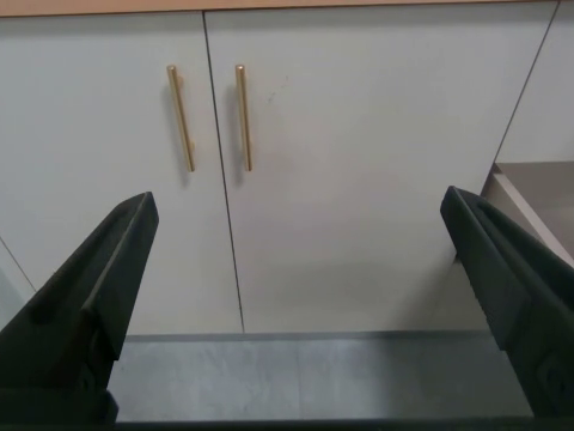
Input: What's the depth to the point at (569,240)?
Output: approx. 70.6 cm
Input: Report the depth value at the point at (426,58).
Output: approx. 47.6 cm
Input: What is the Euclidean distance between the point at (466,74) and the point at (303,301)?
Output: approx. 48.6 cm
